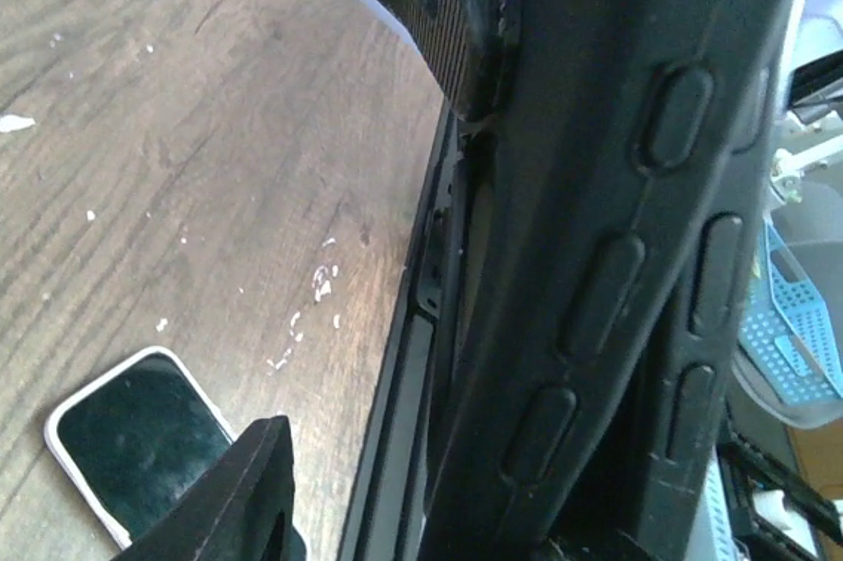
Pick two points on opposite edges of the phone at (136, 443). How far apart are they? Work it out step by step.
True size ≈ 7.6 cm
Endpoints: (77, 487), (204, 394)
Size in the image = √((204 − 77)² + (487 − 394)²) = 157 px
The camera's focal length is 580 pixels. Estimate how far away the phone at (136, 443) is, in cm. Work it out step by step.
Distance from the camera = focal length × true size / size in the image = 580 × 7.6 / 157 = 28.1 cm
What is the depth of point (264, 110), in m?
0.484
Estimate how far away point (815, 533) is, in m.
0.720
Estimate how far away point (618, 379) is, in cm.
5.6
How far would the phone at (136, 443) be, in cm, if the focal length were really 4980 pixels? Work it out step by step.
Distance from the camera = focal length × true size / size in the image = 4980 × 7.6 / 157 = 241.1 cm
